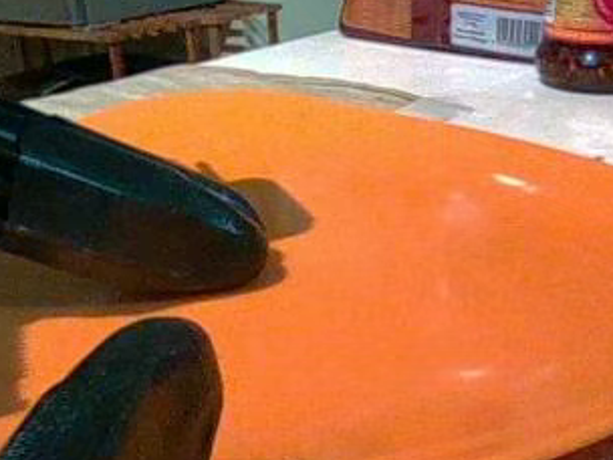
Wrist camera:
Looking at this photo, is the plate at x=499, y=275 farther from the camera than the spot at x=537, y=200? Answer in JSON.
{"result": false}
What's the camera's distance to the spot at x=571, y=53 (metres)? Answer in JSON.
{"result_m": 0.40}
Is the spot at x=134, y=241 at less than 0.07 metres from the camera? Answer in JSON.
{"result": false}
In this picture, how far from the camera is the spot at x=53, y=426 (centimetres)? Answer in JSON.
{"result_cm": 7}
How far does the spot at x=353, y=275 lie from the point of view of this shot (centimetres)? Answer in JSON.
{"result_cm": 19}
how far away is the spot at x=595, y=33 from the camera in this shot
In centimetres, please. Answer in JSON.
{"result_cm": 39}
